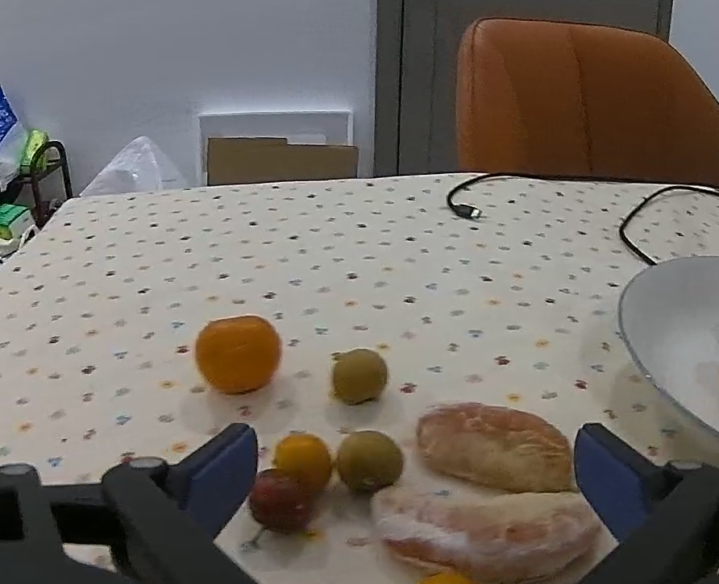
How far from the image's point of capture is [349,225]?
48.0 centimetres

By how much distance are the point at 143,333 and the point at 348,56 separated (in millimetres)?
1480

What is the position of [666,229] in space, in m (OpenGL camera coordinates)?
(0.263, 0.054, -0.468)

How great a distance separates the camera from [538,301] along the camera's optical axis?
36.9 centimetres

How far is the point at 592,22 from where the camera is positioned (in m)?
1.56

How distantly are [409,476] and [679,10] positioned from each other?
1783mm

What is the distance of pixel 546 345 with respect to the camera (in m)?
0.33

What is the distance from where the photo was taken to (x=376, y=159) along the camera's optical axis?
177.9cm

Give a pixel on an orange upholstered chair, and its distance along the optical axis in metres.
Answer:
[596,108], 0.731 metres

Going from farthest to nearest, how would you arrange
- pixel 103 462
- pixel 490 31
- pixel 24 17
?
pixel 24 17 > pixel 490 31 > pixel 103 462

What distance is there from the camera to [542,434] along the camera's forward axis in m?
0.24

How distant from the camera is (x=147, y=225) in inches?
19.38

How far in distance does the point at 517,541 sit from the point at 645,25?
5.985 ft

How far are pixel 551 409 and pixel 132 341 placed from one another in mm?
239

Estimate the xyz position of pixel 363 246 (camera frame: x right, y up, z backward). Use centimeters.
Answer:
(0.3, 3.4, -44.6)

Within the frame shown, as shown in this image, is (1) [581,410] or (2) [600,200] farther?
(2) [600,200]

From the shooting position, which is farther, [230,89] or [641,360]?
[230,89]

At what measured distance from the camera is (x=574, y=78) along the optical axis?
71.2cm

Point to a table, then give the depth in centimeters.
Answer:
(346, 253), 43.5 centimeters
